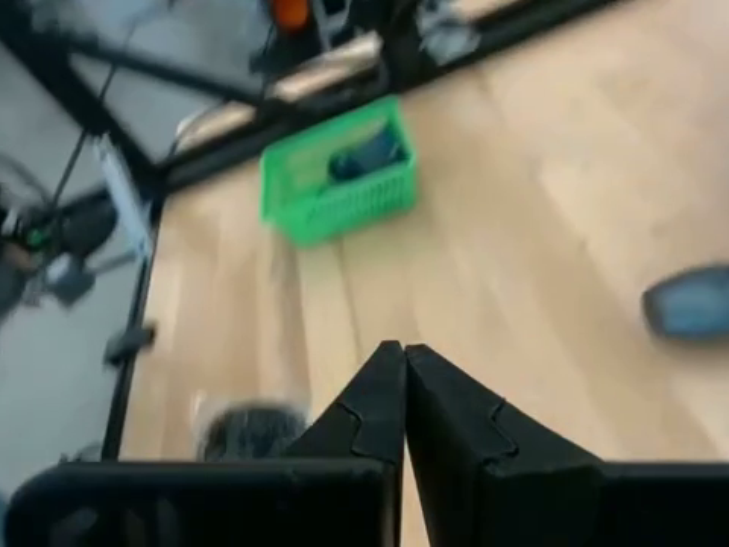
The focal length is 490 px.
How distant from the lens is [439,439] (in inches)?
2.96

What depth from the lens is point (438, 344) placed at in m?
0.370

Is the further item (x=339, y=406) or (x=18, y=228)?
(x=18, y=228)

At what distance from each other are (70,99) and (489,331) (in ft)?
1.658

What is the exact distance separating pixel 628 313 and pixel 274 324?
0.917ft

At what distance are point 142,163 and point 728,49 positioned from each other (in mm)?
632

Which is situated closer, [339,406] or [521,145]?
[339,406]

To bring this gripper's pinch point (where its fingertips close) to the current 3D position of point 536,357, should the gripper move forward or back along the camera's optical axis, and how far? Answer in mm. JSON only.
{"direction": "forward", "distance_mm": 227}

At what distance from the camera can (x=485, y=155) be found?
480 mm

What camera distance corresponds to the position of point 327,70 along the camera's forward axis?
68.7cm

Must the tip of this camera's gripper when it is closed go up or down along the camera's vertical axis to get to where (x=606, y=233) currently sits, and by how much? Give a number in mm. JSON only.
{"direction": "up", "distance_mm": 50}

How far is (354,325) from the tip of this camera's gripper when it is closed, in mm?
299

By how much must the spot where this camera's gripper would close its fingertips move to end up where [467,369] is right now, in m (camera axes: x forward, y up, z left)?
(0.239, -0.049, -0.064)

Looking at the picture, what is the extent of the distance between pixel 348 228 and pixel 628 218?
23.7cm

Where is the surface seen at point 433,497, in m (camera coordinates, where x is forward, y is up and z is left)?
(0.079, -0.036, -0.011)

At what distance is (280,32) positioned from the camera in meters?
2.570

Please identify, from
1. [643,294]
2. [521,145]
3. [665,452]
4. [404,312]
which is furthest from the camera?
[521,145]

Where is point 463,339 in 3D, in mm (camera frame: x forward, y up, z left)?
(365, -49, -73)

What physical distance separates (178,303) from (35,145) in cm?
318.9

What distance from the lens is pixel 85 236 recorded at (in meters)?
0.640

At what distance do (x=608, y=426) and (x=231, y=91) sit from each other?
50.0 cm

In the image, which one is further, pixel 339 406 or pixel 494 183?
pixel 494 183

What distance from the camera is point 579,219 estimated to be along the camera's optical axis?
0.394 m

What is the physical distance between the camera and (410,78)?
0.587 metres

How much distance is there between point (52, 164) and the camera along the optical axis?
108.38 inches

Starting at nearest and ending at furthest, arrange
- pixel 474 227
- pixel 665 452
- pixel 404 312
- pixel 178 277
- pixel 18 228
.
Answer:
pixel 665 452 → pixel 404 312 → pixel 474 227 → pixel 178 277 → pixel 18 228

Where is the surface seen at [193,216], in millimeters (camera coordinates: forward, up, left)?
(595, 69, 209)
